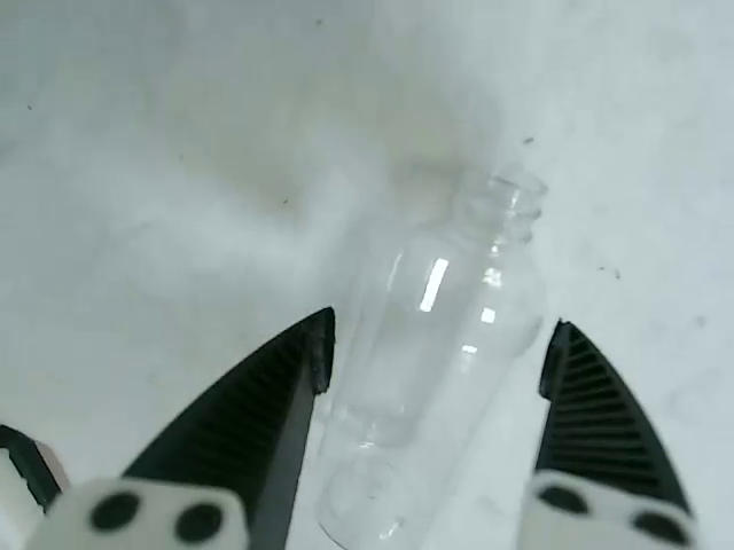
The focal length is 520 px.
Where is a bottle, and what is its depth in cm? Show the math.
Location: (454, 304)
Opposite edges: (355, 339), (502, 375)
Size in the image = sqrt((502 - 355)^2 + (375 - 339)^2) = 151 px
Physical size ≈ 4.8 cm
Depth = focal length * physical size / size in the image = 520 * 4.8 / 151 = 16.5 cm
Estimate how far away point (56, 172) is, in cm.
14.1
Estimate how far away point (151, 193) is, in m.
0.143
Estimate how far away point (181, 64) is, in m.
0.129
